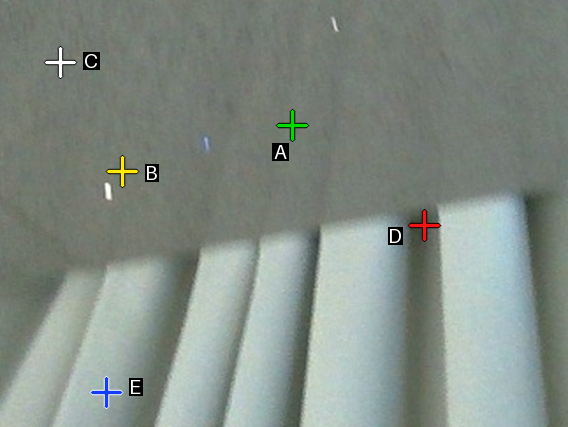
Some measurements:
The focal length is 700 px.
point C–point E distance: 28 centimeters
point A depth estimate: 53 centimeters
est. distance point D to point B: 25 centimeters
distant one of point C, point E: Point E
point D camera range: 59 centimeters
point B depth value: 60 centimeters
